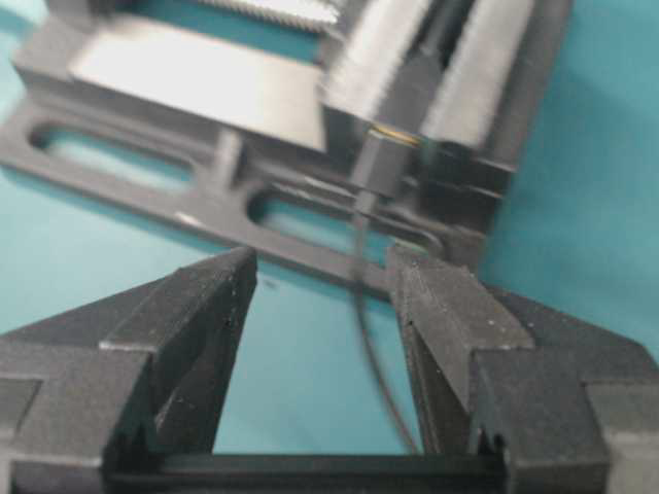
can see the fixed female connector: Yep.
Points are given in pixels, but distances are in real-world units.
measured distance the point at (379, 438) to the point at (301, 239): 8 cm.
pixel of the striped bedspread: Not in frame.
